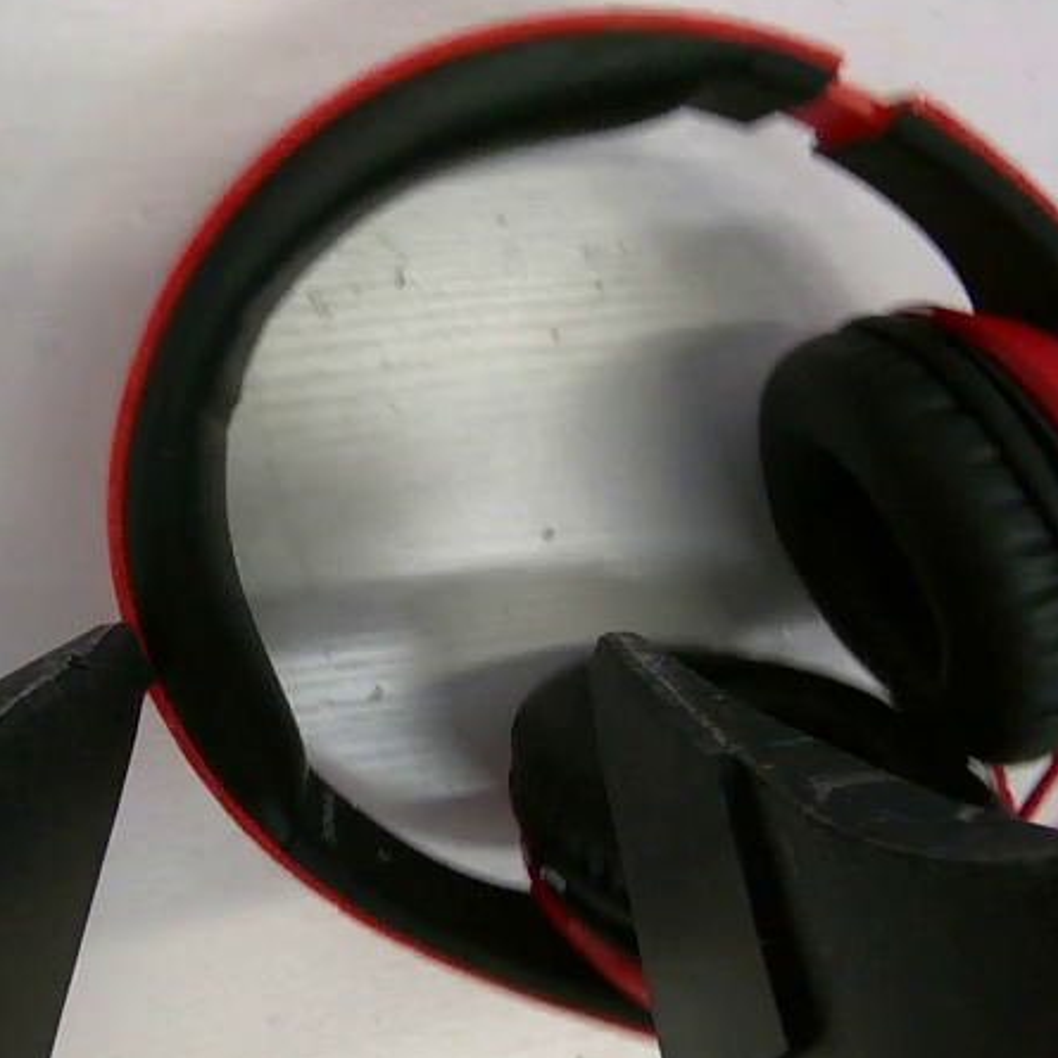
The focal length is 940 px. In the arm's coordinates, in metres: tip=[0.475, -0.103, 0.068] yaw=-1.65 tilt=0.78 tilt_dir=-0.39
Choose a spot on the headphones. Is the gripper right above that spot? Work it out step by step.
Headphones: at (191, 443)
Going straight down, the gripper lands at: (309, 596)
Gap right in the picture ~ -0.025 m
Gap up in the picture ~ 0.032 m
Picture right, in the arm's axes = (cos(yaw), sin(yaw)) = (cos(-1.65), sin(-1.65)) = (-0.079, -0.997)
Picture up, in the arm's axes = (-sin(yaw), cos(yaw)) = (0.997, -0.079)
Move = gap right * picture right + gap up * picture up = -0.025 * (-0.079, -0.997) + 0.032 * (0.997, -0.079) = (0.034, 0.022) m
Goal = tip + move = (0.475, -0.103) + (0.034, 0.022) = (0.509, -0.081) m
Length of the move = sqrt(0.034**2 + 0.022**2) = 0.040 m
Lined up (within 0.02 m)? 0.040 >= 0.02, so no
